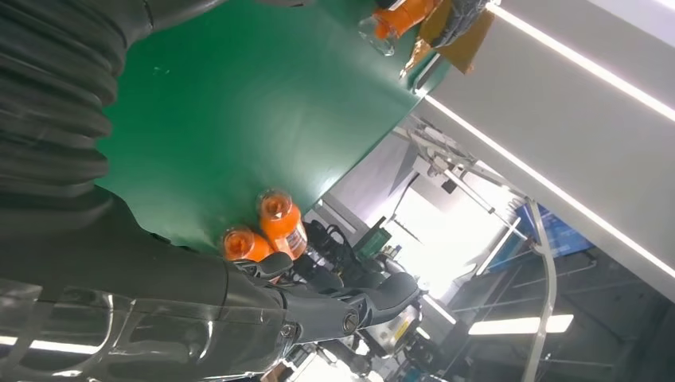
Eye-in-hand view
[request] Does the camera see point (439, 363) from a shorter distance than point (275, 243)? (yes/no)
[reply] no
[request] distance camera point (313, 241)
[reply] 1.77 m
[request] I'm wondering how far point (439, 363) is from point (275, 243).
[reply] 1.33 m
